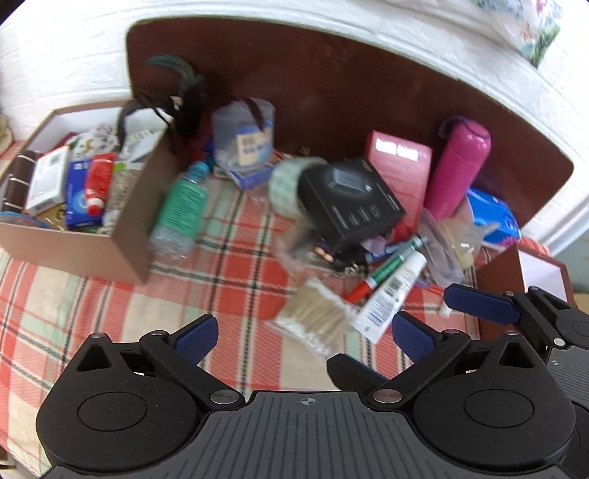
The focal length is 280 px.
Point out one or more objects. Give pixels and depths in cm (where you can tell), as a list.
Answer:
- blue pack (491,217)
- cardboard box (128,221): 26.3 cm
- white tube (391,295): 34.9 cm
- black box (350,202): 32.1 cm
- clear tub (243,135)
- green-labelled bottle (180,206): 32.7 cm

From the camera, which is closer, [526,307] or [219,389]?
[219,389]

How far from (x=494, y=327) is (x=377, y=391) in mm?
405

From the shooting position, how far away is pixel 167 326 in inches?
11.99

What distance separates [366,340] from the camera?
0.34m

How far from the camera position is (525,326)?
112mm

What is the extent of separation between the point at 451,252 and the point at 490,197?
0.660 ft

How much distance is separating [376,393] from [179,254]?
1.022 feet

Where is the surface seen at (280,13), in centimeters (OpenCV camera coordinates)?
(-2.3, -31.2, 28.7)

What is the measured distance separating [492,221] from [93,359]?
54.0cm

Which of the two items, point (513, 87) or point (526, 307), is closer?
point (526, 307)

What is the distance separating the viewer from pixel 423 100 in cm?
34.3

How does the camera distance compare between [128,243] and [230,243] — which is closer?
[128,243]

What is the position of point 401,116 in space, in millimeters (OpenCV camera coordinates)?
(163, -192, 375)

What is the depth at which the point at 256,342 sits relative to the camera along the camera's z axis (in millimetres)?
315

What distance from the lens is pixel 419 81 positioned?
12.61 inches

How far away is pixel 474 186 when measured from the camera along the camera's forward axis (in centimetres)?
44.8

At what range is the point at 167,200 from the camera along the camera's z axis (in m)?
0.33
